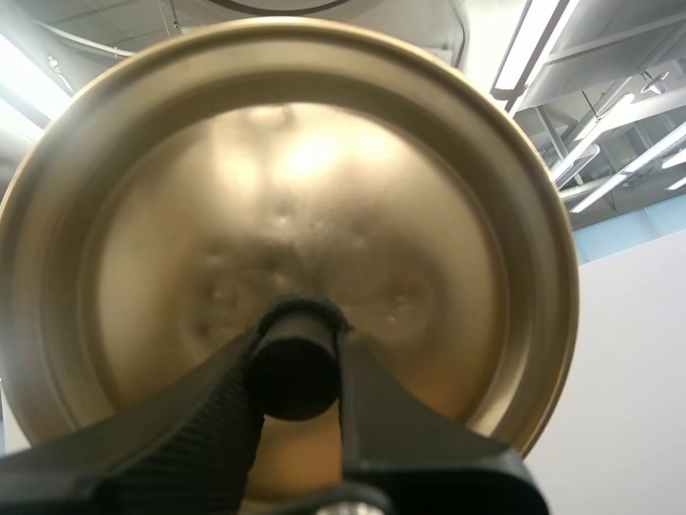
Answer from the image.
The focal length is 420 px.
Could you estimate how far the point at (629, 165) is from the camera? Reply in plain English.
The z-distance from the camera to the point at (629, 165) is 13.3 feet.
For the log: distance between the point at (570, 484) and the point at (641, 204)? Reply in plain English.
The 3D distance between the point at (570, 484) and the point at (641, 204) comes to 17.5 feet.
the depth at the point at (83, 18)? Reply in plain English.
From the viewpoint of this photo, the point at (83, 18) is 5.6 feet away.
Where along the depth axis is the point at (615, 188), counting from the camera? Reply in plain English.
In this image, the depth of the point at (615, 188) is roughly 15.2 feet.
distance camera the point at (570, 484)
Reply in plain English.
The picture puts the point at (570, 484) at a depth of 1.4 feet.
